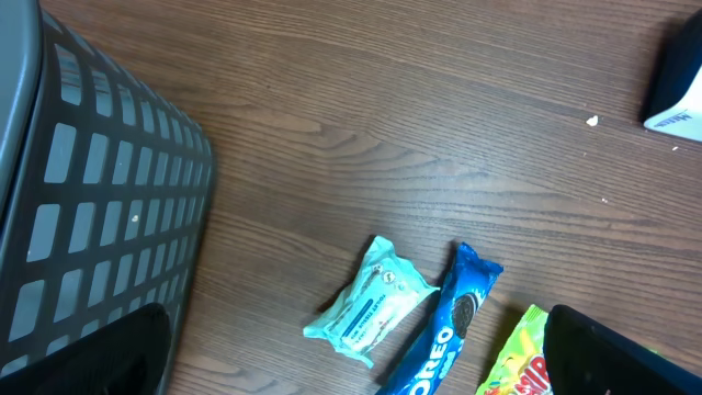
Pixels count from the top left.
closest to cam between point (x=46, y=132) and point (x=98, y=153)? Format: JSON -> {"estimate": "point (x=46, y=132)"}
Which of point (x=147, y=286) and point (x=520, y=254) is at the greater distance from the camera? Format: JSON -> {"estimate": "point (x=520, y=254)"}
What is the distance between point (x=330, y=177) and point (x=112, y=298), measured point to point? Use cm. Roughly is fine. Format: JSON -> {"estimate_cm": 23}
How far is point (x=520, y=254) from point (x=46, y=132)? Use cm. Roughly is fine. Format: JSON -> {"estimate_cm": 40}
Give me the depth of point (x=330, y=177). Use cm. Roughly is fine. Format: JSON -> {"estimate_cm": 39}
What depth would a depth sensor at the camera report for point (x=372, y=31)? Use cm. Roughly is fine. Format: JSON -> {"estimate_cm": 39}
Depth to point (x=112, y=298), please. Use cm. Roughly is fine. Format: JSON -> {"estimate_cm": 23}
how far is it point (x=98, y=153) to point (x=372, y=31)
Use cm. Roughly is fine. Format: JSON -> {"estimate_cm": 30}
